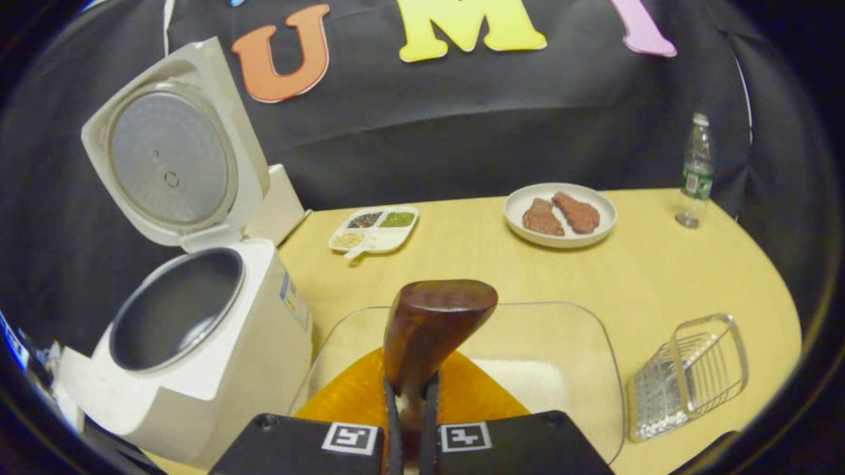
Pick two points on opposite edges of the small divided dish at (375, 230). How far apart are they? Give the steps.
Actual size ≈ 17.9 cm
Opposite edges: (328, 240), (417, 220)
Size in the image = √((417 − 328)² + (240 − 220)²) = 91 px
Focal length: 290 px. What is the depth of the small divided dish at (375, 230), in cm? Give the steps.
Distance from the camera = focal length × actual size / size in the image = 290 × 17.9 / 91 = 57.0 cm
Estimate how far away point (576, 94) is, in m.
0.499
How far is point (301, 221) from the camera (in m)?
0.676
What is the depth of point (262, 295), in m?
0.203
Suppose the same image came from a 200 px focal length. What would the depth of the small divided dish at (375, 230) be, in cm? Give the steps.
Distance from the camera = focal length × actual size / size in the image = 200 × 17.9 / 91 = 39.3 cm
